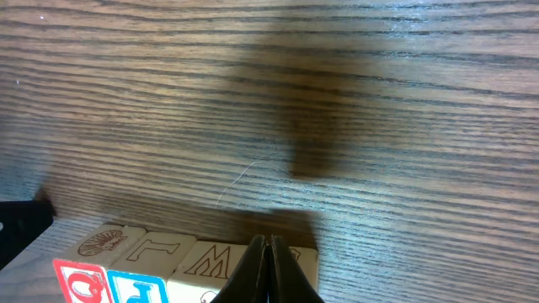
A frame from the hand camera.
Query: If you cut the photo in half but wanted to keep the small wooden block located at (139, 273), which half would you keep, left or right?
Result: left
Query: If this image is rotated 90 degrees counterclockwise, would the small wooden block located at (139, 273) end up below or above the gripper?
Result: below
